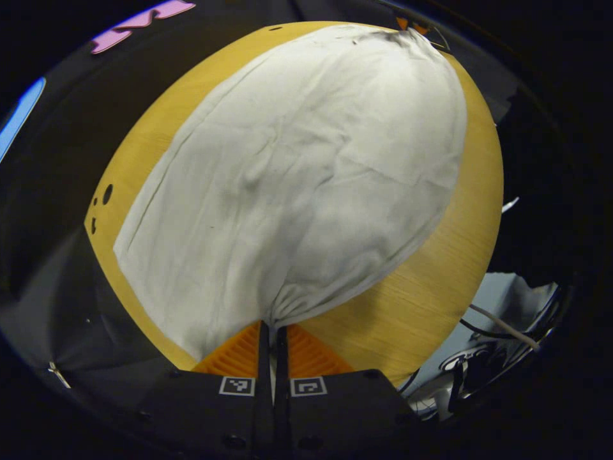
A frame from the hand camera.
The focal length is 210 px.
Figure out the depth difference between point [142, 107] and the closer point [294, 147]
A. 9 centimeters B. 15 centimeters C. 6 centimeters
Answer:
B.
Give the depth of point [207, 194] relative to the camera.
A. 49 centimeters B. 18 centimeters C. 30 centimeters D. 11 centimeters
Answer:
B.
What is the true 3D distance from point [142, 107] to point [294, 147]?
A. 23 centimeters B. 54 centimeters C. 15 centimeters D. 35 centimeters
Answer:
B.
Estimate the true distance between point [207, 194] and point [105, 190].
A. 18 centimeters B. 60 centimeters C. 27 centimeters D. 40 centimeters
Answer:
D.
point [330, 264] further than 18 centimeters from cam
A. Yes B. No
Answer:
B.
Could you estimate how far point [403, 150] is from the camera?
A. 14 centimeters B. 6 centimeters C. 9 centimeters D. 4 centimeters
Answer:
A.
Along the viewing direction, how far away is point [105, 190]?
A. 64 centimeters B. 30 centimeters
Answer:
B.
how far is point [403, 150] from point [364, 243] in real life
A. 2 centimeters B. 9 centimeters C. 3 centimeters D. 5 centimeters
Answer:
B.
